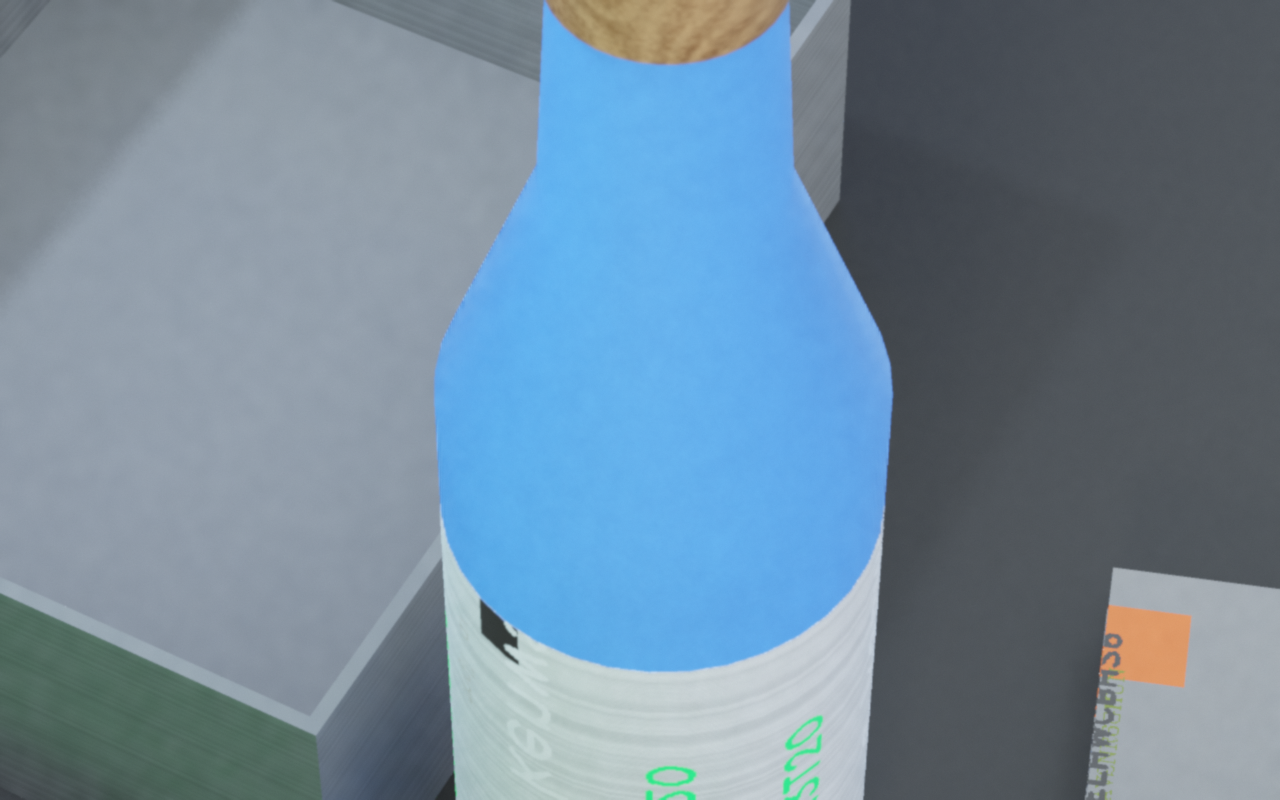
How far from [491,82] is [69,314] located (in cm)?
9.1

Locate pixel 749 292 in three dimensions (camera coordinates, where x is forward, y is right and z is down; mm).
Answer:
(527, 13, -13)

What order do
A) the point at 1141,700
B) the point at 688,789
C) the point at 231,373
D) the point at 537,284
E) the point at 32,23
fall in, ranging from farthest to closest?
the point at 32,23, the point at 231,373, the point at 1141,700, the point at 688,789, the point at 537,284

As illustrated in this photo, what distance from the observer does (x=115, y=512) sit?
719mm

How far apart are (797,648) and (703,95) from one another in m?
0.097

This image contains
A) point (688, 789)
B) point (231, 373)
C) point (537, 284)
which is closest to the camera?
point (537, 284)

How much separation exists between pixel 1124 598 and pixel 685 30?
0.760ft

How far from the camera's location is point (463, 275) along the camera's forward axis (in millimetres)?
753

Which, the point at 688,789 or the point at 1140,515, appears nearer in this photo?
the point at 688,789

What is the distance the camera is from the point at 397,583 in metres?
0.710

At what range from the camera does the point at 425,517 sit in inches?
28.30

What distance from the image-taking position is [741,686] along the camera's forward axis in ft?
1.861

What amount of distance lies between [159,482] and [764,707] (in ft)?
0.594

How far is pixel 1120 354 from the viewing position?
74.5 centimetres

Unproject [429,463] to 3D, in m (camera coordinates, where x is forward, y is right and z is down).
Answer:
(0.726, -0.036, 0.011)

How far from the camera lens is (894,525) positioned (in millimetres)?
722

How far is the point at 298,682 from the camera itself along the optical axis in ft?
2.289

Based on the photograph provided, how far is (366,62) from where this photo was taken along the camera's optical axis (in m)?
0.785

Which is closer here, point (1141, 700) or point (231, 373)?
point (1141, 700)

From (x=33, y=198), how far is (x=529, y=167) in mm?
88

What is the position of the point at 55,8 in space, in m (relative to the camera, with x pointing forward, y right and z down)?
(0.793, -0.108, -0.072)

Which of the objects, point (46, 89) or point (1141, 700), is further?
point (46, 89)

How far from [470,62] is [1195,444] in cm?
15.3
